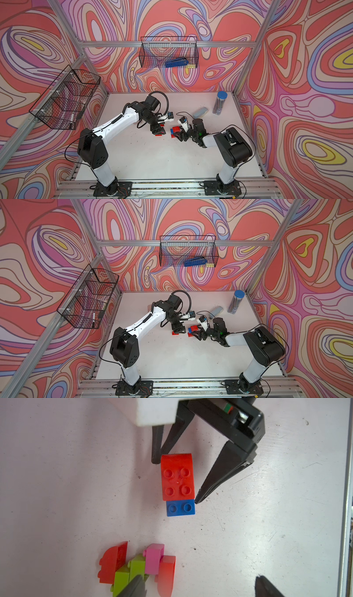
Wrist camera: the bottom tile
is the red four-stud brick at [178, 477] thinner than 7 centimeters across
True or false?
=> true
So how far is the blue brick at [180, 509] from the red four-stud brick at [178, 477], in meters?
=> around 0.035 meters
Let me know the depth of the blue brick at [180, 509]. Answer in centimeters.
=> around 17.3 centimeters
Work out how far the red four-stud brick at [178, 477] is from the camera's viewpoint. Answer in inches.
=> around 6.6 inches
